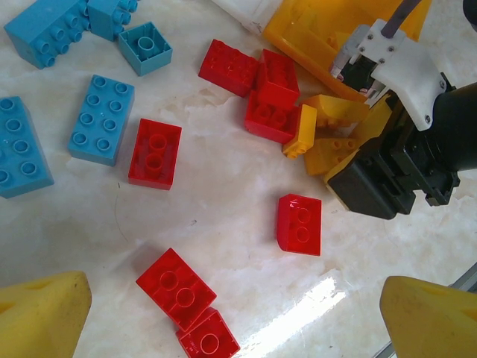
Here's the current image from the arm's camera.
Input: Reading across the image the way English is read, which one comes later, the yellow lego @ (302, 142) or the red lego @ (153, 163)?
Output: the yellow lego
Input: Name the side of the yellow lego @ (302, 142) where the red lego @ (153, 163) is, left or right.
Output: left
